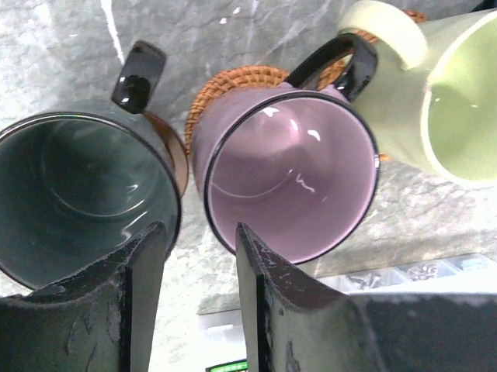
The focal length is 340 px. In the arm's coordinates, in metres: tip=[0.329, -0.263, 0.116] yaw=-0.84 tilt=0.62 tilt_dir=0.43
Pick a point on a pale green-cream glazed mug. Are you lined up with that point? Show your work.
Pale green-cream glazed mug: at (448, 104)
Where the gripper would land if it went straight down: (177, 174)
Error right in the picture ≈ 0.188 m
Error up in the picture ≈ 0.051 m
Picture right, in the arm's axes = (cos(yaw), sin(yaw)) = (cos(-0.84), sin(-0.84)) = (0.667, -0.745)
Picture up, in the arm's axes = (-sin(yaw), cos(yaw)) = (0.745, 0.667)
Move = error right × picture right + error up × picture up = 0.188 × (0.667, -0.745) + 0.051 × (0.745, 0.667) = (0.163, -0.106) m
Target = tip + move = (0.329, -0.263) + (0.163, -0.106) = (0.492, -0.369) m
Length of the move = √(0.163² + (-0.106)²) = 0.194 m
Lined up (within 0.02 m)? 0.194 ≥ 0.02, so no
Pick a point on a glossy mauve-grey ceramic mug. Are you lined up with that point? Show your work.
Glossy mauve-grey ceramic mug: at (286, 156)
Where the gripper would land if it went straight down: (177, 174)
Error right in the picture ≈ 0.078 m
Error up in the picture ≈ 0.012 m
Picture right, in the arm's axes = (cos(yaw), sin(yaw)) = (cos(-0.84), sin(-0.84)) = (0.667, -0.745)
Picture up, in the arm's axes = (-sin(yaw), cos(yaw)) = (0.745, 0.667)
Move = error right × picture right + error up × picture up = 0.078 × (0.667, -0.745) + 0.012 × (0.745, 0.667) = (0.061, -0.050) m
Target = tip + move = (0.329, -0.263) + (0.061, -0.050) = (0.390, -0.313) m
Length of the move = √(0.061² + (-0.050)²) = 0.079 m
Lined up (within 0.02 m)? 0.079 ≥ 0.02, so no
